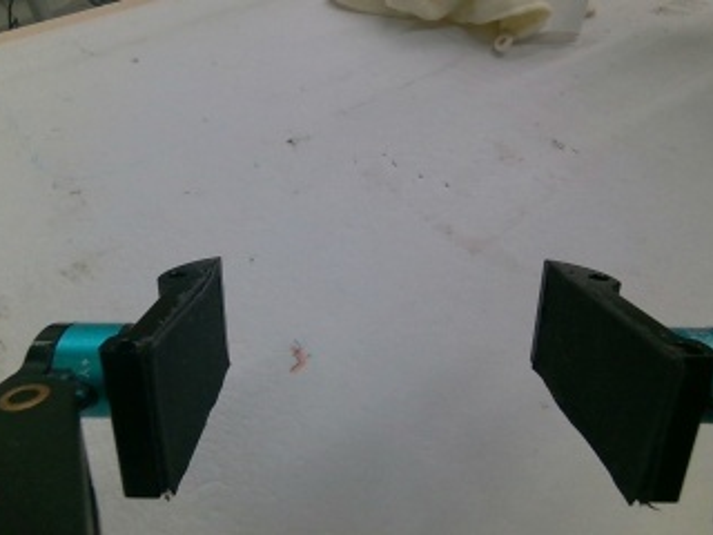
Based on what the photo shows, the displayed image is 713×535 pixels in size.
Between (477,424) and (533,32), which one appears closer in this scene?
(477,424)

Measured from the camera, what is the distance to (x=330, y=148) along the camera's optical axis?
26.5 centimetres

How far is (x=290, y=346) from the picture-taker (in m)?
0.181

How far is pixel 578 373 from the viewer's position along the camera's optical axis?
9.0cm

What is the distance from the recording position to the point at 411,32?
36.4 cm

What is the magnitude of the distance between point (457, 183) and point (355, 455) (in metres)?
0.146

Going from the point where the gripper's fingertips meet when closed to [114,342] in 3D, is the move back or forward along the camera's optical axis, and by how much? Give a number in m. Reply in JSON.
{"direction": "back", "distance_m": 0.043}

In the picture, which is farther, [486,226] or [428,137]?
[428,137]

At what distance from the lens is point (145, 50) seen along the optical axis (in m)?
0.345

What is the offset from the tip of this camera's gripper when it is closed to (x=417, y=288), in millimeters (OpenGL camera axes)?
(21, -1, -87)

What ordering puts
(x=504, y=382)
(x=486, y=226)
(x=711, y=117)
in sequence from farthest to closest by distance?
(x=711, y=117) > (x=486, y=226) > (x=504, y=382)

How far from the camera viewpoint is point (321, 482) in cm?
14.9

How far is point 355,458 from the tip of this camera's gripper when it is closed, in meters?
0.067

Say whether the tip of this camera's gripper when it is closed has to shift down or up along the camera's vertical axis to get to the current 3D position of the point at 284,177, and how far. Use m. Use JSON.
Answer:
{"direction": "up", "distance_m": 0.054}

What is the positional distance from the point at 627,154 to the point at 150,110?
0.274 meters

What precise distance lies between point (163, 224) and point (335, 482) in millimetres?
142

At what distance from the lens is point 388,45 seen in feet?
1.145

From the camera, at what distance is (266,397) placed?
16.7 centimetres

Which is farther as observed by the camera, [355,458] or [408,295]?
[408,295]

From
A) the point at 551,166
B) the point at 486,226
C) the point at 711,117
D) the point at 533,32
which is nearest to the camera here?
the point at 486,226

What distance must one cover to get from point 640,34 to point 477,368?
324 mm

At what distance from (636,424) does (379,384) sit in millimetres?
104

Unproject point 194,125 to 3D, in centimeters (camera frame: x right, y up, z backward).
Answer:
(-9.5, 8.3, -27.8)

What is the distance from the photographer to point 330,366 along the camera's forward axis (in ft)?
0.576

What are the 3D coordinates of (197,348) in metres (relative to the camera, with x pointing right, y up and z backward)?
(-0.029, -0.015, -0.087)

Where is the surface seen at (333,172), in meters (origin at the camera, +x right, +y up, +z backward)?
(-0.012, 0.049, -0.250)

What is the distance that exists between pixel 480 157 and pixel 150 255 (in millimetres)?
174
